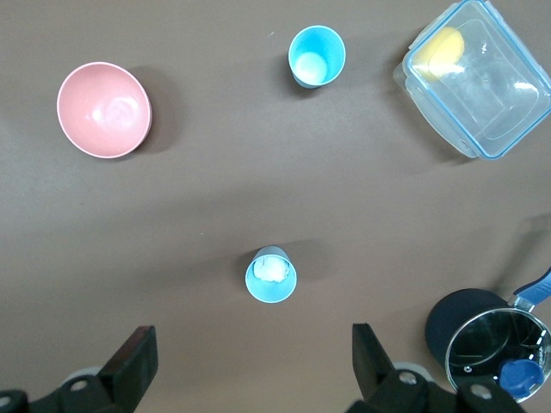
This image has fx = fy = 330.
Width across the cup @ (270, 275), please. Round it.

I'd put it at 0.08 m.

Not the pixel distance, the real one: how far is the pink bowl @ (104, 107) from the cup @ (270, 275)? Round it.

Close to 0.38 m.

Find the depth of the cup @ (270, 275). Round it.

Around 0.55 m.

